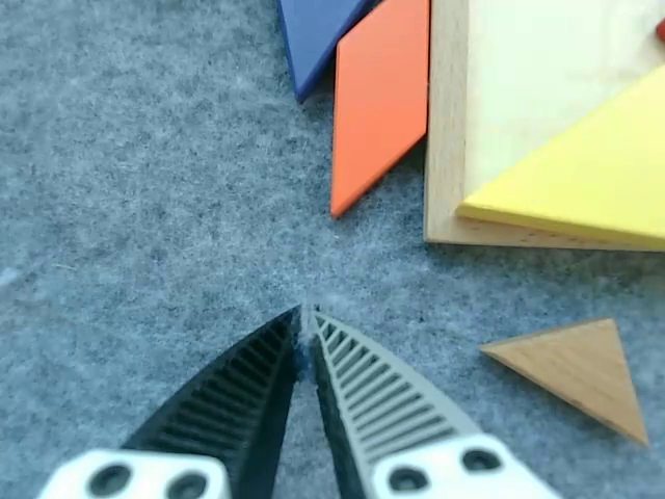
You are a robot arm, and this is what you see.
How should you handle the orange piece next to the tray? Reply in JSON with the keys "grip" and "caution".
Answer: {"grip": "close your fingers gently on its two long parallel sides", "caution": "avoid bumping the tray and the blue piece beside it"}
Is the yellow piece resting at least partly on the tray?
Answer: Yes, the yellow piece is resting on the tray.
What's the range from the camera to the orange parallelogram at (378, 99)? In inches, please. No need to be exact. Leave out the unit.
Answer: 5
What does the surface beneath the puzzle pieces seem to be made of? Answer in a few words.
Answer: Grey felt-like fabric
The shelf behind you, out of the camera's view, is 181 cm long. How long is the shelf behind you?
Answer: The shelf behind me is 181 cm long.
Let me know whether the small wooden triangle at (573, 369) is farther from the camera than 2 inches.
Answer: Yes
